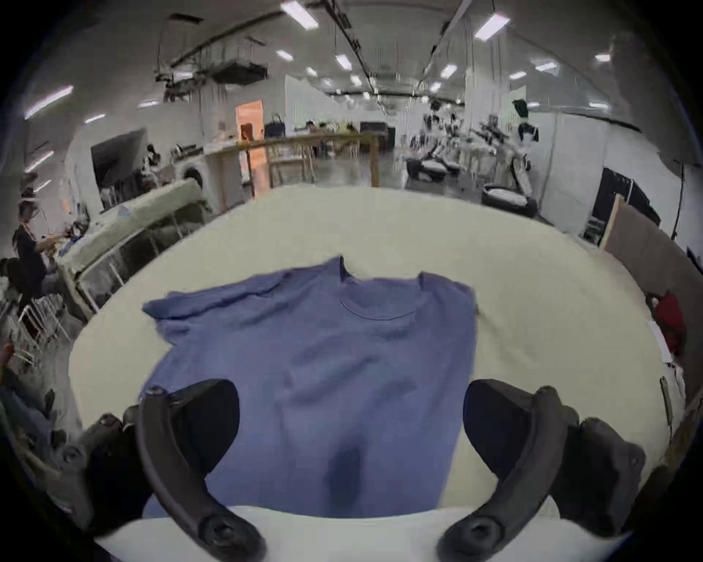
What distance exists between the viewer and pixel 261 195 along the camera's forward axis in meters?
0.857

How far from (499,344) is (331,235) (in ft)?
1.369

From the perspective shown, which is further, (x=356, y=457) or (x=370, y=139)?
(x=370, y=139)

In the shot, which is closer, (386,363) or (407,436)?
(407,436)

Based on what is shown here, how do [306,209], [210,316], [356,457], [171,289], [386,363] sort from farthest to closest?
[306,209]
[171,289]
[210,316]
[386,363]
[356,457]

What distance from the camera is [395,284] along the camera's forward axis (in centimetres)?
31.8

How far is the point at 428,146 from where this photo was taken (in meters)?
2.902

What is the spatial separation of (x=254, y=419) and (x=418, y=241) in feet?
1.532

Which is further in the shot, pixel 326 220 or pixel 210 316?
pixel 326 220

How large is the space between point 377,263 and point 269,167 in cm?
288.4

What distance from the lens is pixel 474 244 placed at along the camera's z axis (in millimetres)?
480

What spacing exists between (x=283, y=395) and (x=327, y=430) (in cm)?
6.0

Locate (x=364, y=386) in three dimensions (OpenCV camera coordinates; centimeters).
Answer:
(1.3, 11.0, 20.1)

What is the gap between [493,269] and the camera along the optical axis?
38.6 centimetres

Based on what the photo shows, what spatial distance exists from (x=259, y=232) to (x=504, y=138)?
2.424 m

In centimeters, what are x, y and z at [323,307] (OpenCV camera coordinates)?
(-4.1, 3.6, 29.2)

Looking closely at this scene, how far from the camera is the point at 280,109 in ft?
15.387

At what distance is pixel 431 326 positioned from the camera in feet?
0.839

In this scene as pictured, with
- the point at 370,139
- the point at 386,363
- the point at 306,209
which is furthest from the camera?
the point at 370,139

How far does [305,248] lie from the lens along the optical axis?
445mm

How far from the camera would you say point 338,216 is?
23.66 inches

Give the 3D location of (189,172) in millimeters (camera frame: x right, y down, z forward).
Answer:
(-1815, -1226, 1651)

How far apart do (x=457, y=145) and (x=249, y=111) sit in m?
6.380
